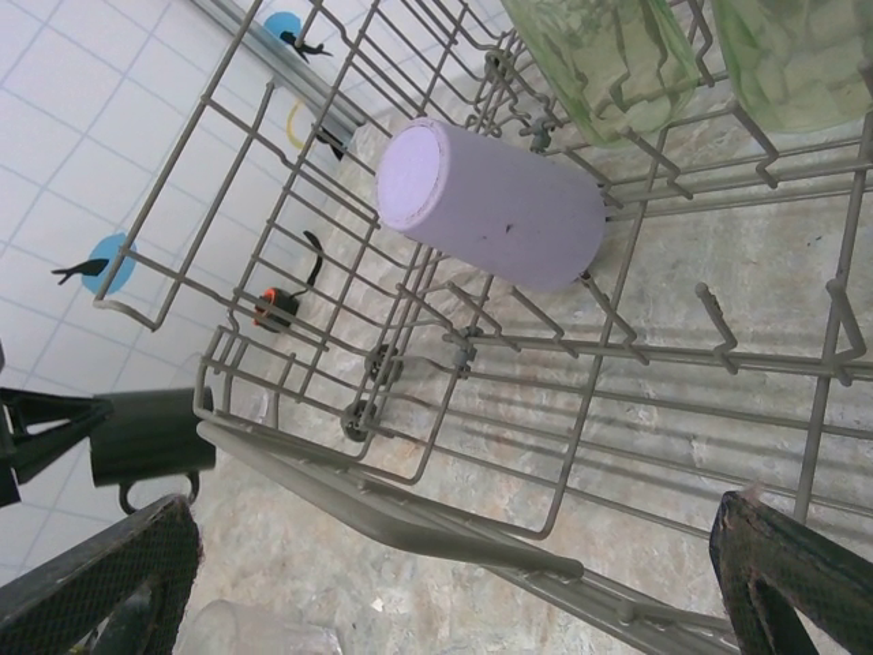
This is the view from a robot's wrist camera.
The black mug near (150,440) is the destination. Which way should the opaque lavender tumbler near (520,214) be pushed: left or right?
left

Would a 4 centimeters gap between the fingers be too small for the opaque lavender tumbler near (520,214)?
yes

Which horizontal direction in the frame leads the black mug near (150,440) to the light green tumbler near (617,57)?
right

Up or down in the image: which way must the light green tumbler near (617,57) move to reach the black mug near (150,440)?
down

